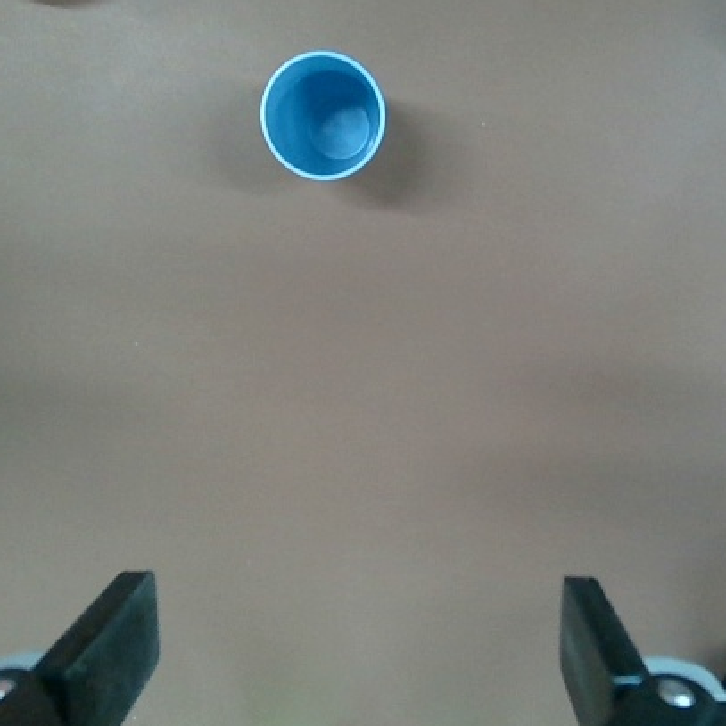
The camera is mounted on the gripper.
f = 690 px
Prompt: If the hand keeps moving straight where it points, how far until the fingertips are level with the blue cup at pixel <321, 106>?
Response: About 0.392 metres.

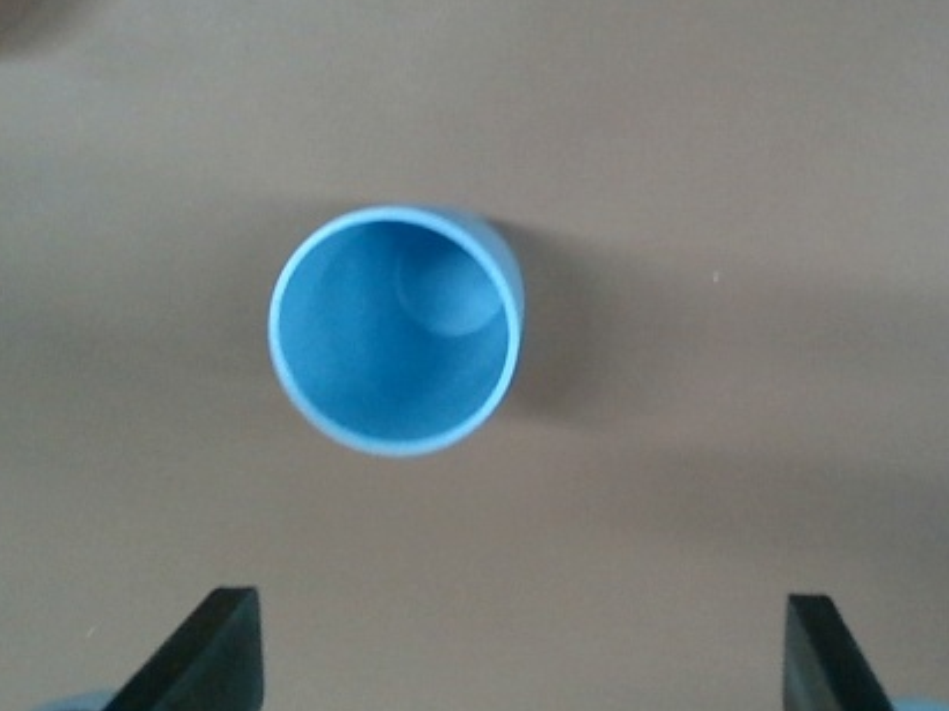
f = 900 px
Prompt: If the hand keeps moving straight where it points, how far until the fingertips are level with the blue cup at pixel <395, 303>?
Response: About 0.219 metres.

